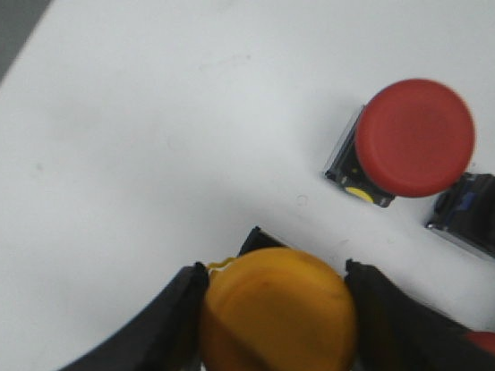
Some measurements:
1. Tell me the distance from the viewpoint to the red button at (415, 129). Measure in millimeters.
Maybe 143 mm.
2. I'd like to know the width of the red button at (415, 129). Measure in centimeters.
3.8 cm, roughly.
